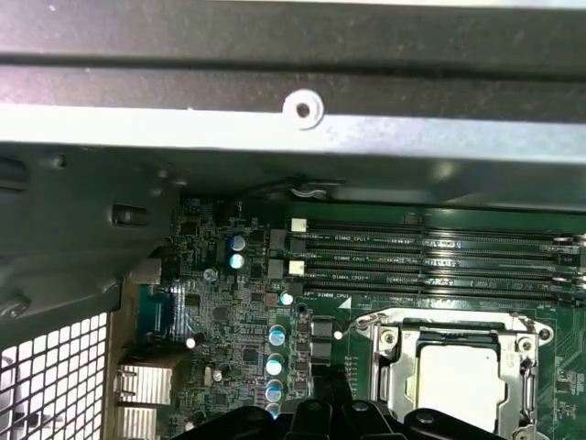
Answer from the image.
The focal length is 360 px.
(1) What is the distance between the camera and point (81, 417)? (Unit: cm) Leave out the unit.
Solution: 14.1
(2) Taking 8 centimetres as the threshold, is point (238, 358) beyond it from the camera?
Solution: yes
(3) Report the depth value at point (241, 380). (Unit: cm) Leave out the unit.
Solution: 19.0
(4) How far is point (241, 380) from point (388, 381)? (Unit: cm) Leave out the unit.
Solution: 7.6
